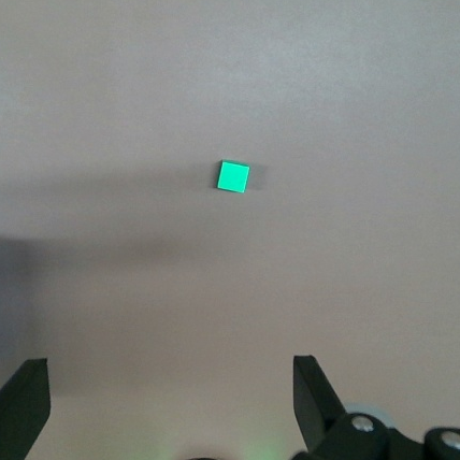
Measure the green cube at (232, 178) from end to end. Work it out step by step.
Physical span ≈ 3.8 cm
Edges: (230, 191), (236, 162)
Span in the image = √((236 − 230)² + (191 − 162)²) = 30 px
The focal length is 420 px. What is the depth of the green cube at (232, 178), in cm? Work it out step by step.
Depth = focal length × physical span / span in the image = 420 × 3.8 / 30 = 53.2 cm
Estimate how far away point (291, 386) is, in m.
0.648
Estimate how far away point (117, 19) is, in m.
0.532
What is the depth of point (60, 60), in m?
0.548
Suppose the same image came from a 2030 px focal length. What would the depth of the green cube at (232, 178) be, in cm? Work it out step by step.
Depth = focal length × physical span / span in the image = 2030 × 3.8 / 30 = 257.1 cm
